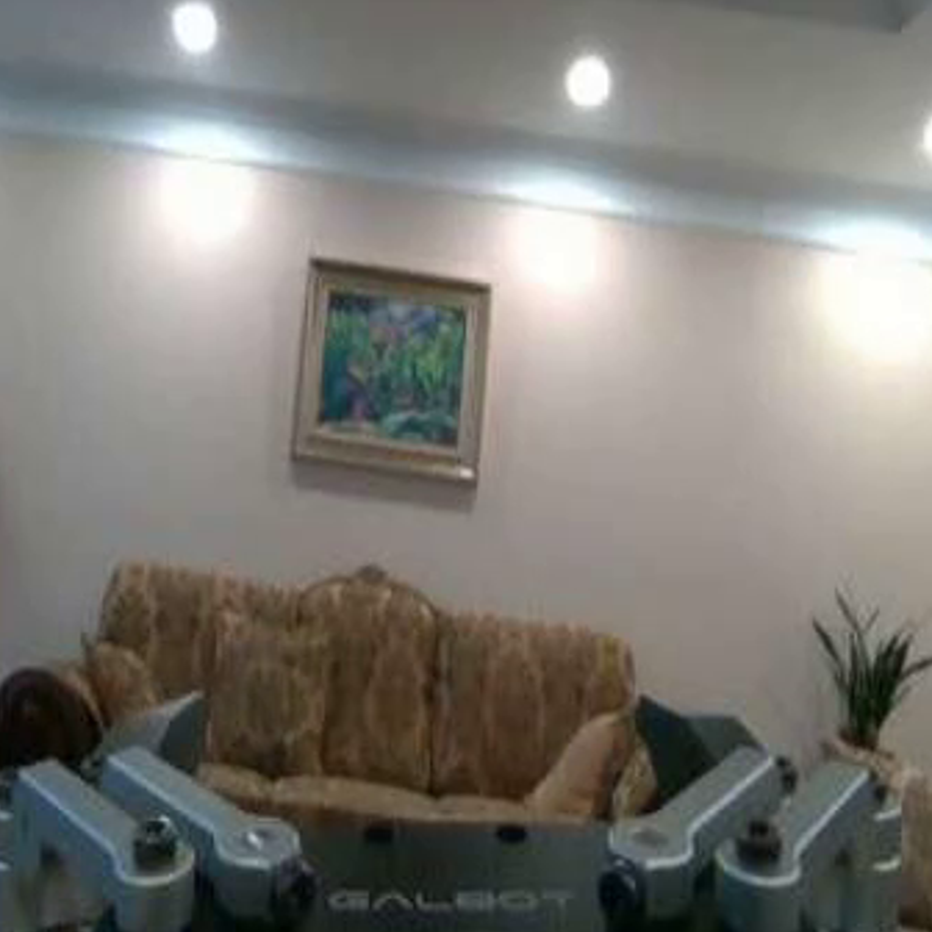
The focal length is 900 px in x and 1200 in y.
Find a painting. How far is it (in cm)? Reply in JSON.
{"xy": [392, 367], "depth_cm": 382.6}
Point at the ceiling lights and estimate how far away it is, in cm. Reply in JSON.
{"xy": [592, 81], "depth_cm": 349.9}
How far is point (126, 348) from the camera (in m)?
3.82
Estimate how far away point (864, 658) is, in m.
3.51
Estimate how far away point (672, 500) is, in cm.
378.4
